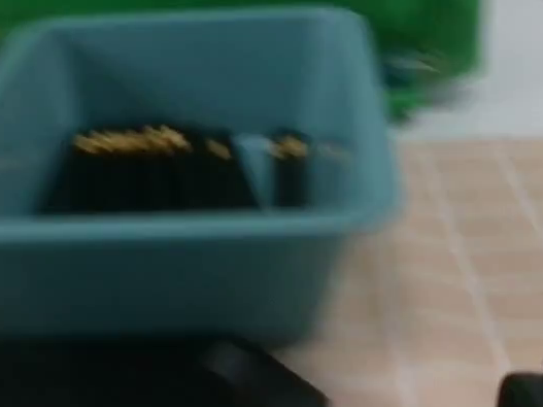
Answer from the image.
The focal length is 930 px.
Which has more distance from the camera: the point at (406,94) or the point at (231,349)?
point at (406,94)
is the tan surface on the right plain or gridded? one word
Gridded
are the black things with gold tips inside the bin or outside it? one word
Inside
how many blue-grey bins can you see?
There is one blue-grey bin.
Estimate the distance that separates the blue box near (140,275) and the point at (231,349). Measure in centimetres. Leave out the unit.
6.1
What is the depth value of the blue box near (140,275)? Measure in centimetres. Leave out the unit.
41.6
